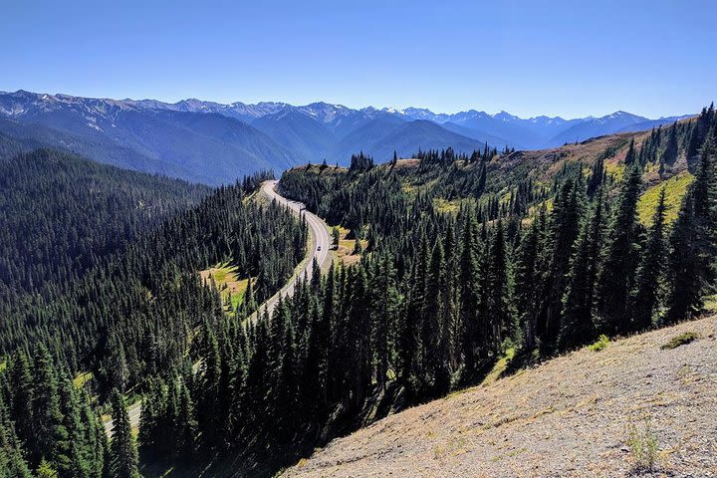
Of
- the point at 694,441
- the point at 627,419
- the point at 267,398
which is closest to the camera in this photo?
the point at 694,441

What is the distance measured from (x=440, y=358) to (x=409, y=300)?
877cm

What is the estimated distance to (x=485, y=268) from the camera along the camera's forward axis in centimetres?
4981

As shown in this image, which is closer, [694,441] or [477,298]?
[694,441]

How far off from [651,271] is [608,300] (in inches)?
188

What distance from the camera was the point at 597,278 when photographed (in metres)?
43.5

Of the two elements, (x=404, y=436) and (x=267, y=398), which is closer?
(x=404, y=436)

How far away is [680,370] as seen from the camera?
71.6 feet

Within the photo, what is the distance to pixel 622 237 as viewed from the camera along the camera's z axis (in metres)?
41.5

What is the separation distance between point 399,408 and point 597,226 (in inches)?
1136

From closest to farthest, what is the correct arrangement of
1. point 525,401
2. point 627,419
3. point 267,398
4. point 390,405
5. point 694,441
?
point 694,441, point 627,419, point 525,401, point 390,405, point 267,398

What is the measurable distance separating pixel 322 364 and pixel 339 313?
777cm

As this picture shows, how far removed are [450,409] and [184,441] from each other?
176 ft

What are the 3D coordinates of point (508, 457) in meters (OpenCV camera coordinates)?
(7.53, 10.98, 20.67)

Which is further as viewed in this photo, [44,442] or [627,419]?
[44,442]

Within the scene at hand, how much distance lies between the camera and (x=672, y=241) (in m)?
40.0

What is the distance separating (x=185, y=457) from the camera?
67.8m

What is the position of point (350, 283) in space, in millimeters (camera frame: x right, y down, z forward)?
(-1100, 5760, 53469)

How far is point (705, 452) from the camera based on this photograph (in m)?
14.2

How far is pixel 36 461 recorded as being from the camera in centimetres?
6944

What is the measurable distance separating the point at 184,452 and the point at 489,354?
52637 millimetres

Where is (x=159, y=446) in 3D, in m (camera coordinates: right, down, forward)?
(-36.34, 37.98, 75.25)

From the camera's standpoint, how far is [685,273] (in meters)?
37.9
